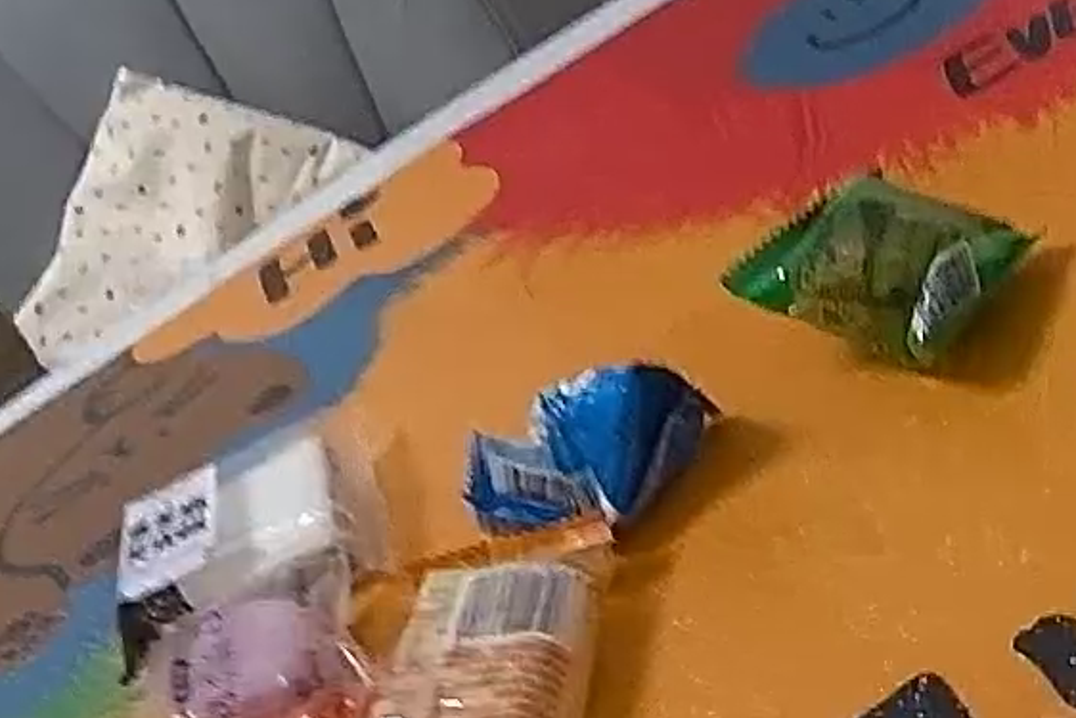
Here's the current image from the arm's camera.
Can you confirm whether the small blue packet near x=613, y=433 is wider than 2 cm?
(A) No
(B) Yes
(B)
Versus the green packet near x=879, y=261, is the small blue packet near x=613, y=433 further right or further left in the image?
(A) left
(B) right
(A)
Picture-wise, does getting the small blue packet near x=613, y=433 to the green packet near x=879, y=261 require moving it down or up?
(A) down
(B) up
(B)
